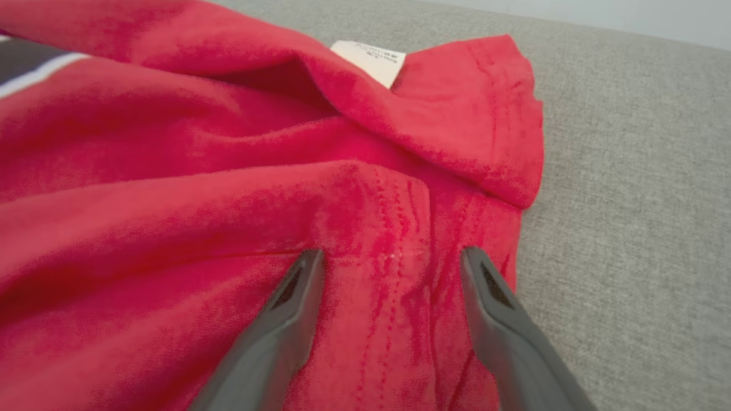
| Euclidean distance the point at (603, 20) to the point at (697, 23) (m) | 0.08 |
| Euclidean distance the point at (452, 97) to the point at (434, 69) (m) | 0.02 |
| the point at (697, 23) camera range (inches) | 13 |
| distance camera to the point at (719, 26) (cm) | 31 |
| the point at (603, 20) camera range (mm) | 360 |
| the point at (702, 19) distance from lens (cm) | 32 |
